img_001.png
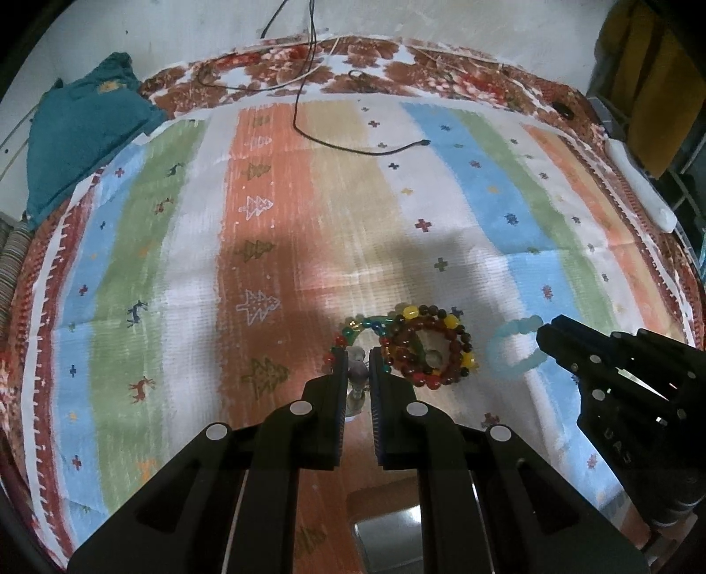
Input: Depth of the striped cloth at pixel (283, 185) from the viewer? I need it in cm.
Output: 31.7 cm
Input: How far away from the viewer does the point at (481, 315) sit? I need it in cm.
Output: 26.4 cm
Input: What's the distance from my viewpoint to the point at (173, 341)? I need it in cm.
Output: 21.6 cm
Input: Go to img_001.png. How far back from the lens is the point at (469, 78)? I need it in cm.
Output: 55.5 cm
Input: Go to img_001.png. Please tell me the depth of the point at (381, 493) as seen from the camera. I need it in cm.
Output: 16.8 cm
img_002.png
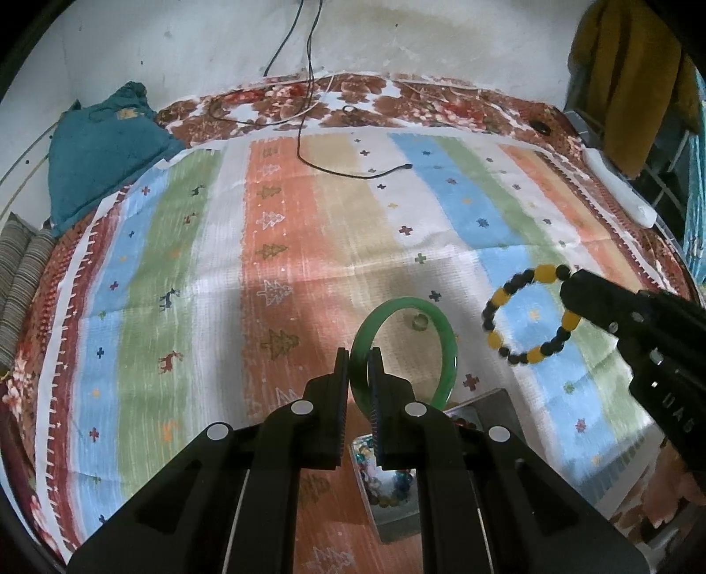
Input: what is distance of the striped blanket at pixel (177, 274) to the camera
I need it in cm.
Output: 30.9 cm
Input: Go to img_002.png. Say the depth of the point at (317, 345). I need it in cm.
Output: 28.0 cm
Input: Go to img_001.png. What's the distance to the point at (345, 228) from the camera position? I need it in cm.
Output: 29.7 cm
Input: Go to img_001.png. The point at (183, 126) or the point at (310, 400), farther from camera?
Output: the point at (183, 126)
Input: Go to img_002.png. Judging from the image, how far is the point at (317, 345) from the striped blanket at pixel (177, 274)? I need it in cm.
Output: 22.0 cm
